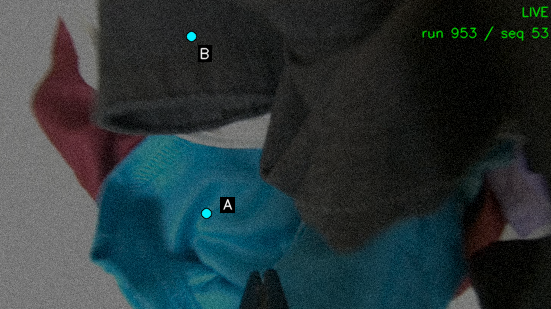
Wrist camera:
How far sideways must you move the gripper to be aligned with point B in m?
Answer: left 0.022
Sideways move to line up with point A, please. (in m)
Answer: left 0.026
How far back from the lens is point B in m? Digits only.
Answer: 0.085
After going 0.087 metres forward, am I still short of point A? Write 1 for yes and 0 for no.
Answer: 0
